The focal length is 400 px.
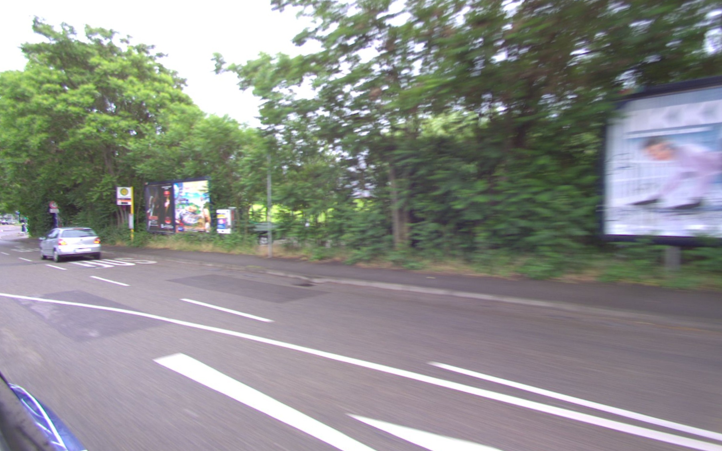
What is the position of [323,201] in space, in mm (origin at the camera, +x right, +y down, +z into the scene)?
(-1348, -823, 14210)

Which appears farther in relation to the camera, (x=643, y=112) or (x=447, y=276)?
(x=447, y=276)

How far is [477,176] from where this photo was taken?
9.66 meters

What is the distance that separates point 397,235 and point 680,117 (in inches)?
258

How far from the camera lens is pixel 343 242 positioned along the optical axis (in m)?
12.0

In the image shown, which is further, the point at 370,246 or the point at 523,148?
the point at 370,246

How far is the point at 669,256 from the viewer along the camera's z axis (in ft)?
23.9

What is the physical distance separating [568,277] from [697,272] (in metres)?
1.96

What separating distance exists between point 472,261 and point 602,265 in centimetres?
279

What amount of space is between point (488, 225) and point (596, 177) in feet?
8.12

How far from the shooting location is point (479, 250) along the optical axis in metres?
9.92

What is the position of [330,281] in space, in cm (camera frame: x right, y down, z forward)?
(-75, 137, 995)

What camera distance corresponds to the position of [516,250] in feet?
30.2

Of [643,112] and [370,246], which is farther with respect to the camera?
[370,246]

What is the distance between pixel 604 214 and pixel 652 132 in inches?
64.8

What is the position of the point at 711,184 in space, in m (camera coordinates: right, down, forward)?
(6.01, -0.68, 6.79)

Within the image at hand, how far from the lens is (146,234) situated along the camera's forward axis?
23.2m

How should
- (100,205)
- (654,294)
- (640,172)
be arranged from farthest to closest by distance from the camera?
(100,205) > (640,172) > (654,294)

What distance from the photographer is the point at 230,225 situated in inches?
676

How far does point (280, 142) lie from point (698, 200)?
12.2 m

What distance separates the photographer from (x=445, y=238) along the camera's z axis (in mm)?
11738

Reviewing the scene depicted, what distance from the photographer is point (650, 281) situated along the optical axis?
7.19 metres

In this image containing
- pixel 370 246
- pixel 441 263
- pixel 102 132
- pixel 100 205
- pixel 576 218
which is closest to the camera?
pixel 576 218
